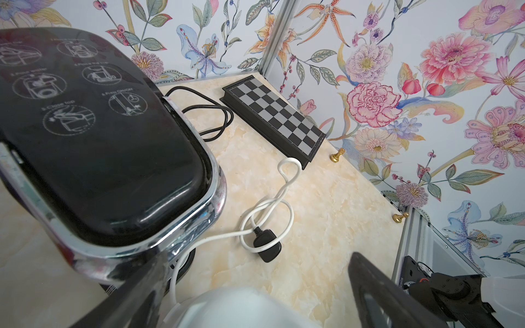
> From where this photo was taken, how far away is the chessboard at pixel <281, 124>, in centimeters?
53.5 cm
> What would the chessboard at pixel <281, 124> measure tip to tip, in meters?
0.312 m
